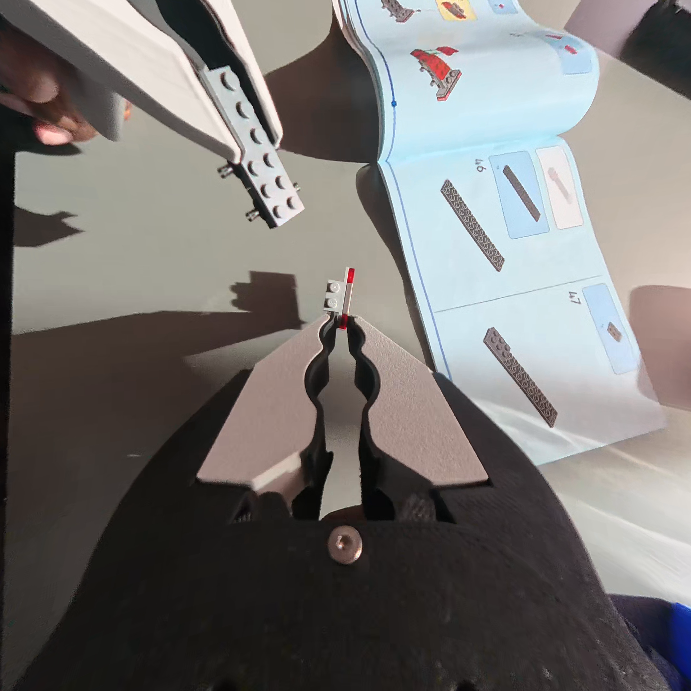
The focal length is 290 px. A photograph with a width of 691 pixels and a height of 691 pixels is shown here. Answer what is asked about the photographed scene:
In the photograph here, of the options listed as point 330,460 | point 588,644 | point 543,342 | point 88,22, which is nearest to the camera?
point 588,644

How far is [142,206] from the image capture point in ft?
0.54

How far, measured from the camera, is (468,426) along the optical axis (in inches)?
3.09

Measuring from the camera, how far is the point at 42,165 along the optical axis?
0.538 feet

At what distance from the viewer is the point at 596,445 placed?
0.540 feet

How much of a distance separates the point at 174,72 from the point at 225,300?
0.10 meters

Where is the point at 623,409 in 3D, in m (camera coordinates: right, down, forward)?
(0.163, 0.037, 0.169)

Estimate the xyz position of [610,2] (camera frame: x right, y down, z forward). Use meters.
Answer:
(0.204, -0.263, 0.223)

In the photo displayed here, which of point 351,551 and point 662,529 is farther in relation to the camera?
point 662,529

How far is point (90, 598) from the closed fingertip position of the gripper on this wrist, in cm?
12.6

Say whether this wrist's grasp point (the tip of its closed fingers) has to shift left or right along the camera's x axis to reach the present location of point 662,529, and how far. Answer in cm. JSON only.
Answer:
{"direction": "right", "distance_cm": 17.6}

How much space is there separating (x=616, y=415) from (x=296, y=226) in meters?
0.22

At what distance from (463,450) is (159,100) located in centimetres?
12.8

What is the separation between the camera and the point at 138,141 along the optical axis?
0.17 metres

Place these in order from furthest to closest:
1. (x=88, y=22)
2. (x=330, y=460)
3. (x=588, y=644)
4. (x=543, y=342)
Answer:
1. (x=543, y=342)
2. (x=330, y=460)
3. (x=88, y=22)
4. (x=588, y=644)

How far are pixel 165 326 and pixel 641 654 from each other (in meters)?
0.19

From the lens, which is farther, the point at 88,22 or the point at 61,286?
the point at 61,286

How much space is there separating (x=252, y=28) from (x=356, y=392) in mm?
247

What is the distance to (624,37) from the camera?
0.22 metres

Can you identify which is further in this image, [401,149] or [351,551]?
[401,149]

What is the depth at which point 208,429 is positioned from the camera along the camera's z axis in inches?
2.97

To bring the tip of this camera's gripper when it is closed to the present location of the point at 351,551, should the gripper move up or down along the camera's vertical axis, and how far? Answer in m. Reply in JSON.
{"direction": "down", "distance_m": 0.052}

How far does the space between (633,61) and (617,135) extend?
0.227 ft

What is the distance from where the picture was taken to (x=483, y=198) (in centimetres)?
18.1

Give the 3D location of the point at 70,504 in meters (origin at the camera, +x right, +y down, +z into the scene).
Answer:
(-0.131, 0.076, 0.138)

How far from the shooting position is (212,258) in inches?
6.47

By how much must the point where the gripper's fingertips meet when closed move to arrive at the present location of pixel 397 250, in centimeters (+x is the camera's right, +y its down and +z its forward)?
(3.3, -4.3, 2.2)
